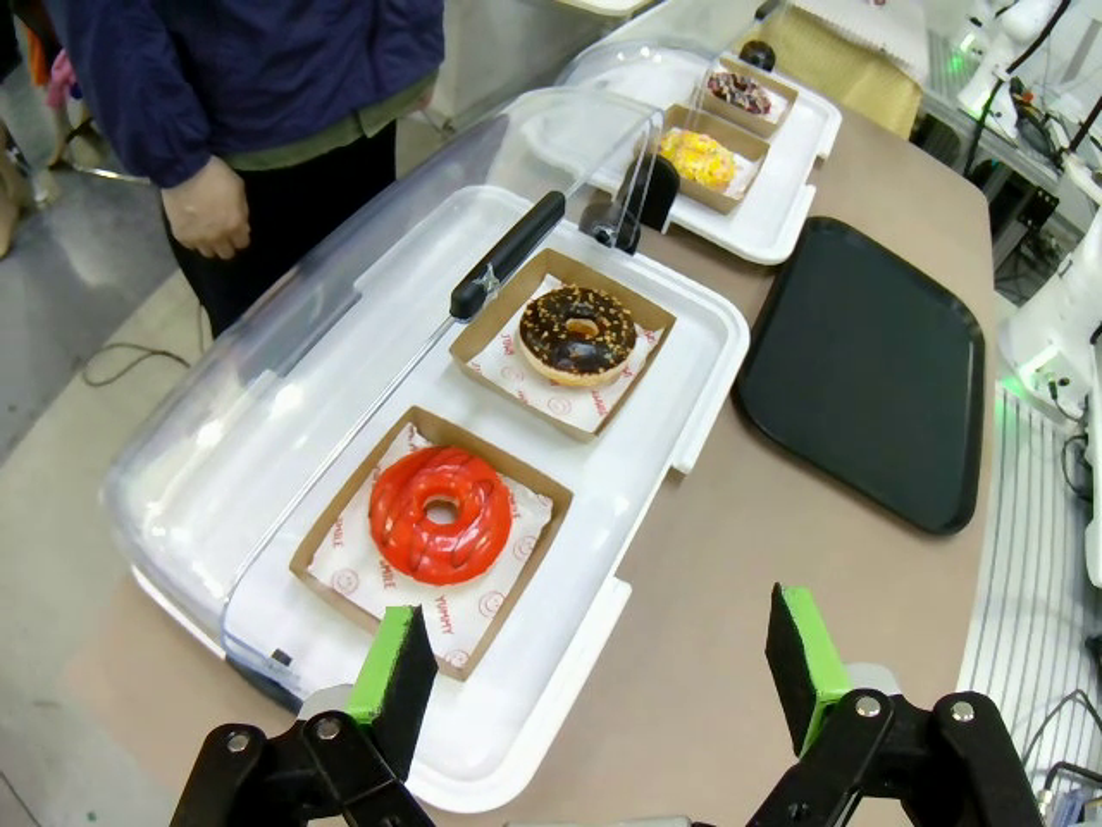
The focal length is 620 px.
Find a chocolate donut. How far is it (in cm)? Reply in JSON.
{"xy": [575, 328], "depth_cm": 48.8}
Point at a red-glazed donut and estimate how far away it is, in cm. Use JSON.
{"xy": [441, 555], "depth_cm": 36.8}
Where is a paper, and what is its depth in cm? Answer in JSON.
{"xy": [582, 409], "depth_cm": 47.7}
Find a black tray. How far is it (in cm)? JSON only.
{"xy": [863, 371], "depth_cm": 55.5}
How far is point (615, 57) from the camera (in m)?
0.519
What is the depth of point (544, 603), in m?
0.397
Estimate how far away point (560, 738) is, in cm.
36.1
